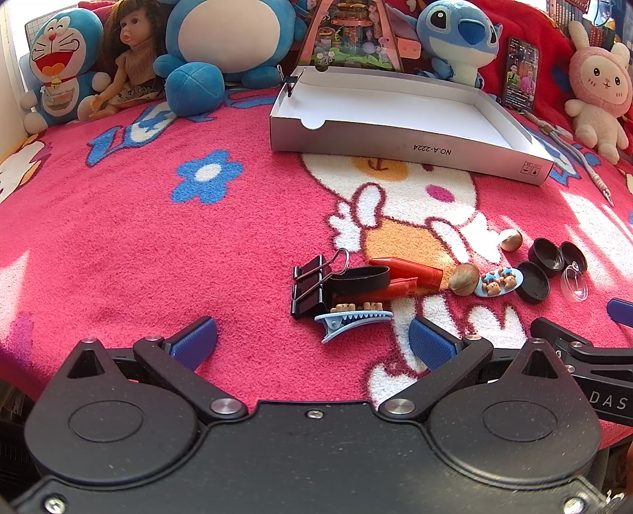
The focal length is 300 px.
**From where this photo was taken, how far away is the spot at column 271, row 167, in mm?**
It's roughly 249 mm from the lens.

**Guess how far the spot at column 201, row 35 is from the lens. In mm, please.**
Depth: 309 mm.

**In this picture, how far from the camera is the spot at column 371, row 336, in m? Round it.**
Roughly 0.14 m from the viewpoint.

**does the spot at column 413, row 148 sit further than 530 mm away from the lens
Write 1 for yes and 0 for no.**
0

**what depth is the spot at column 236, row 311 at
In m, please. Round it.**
I'd say 0.15 m.

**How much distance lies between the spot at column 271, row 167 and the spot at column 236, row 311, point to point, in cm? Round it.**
They're about 14 cm apart.

